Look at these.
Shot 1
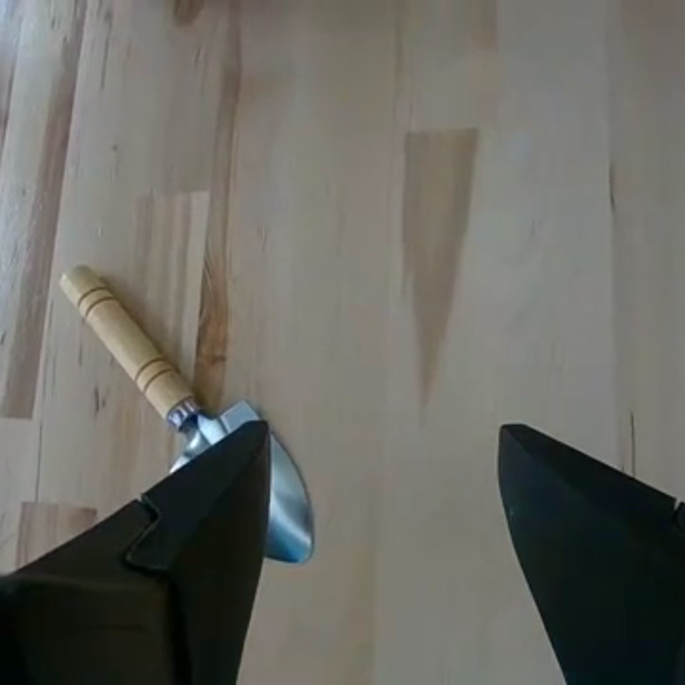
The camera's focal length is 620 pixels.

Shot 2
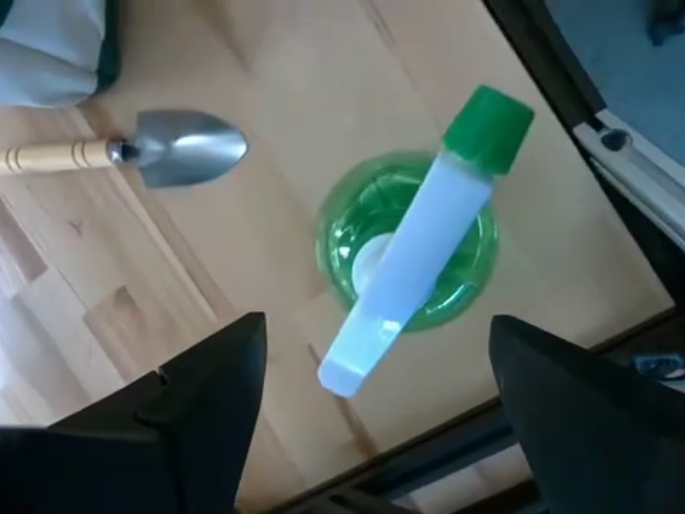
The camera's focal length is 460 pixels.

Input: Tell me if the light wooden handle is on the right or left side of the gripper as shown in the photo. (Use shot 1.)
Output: left
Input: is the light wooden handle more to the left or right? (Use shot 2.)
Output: left
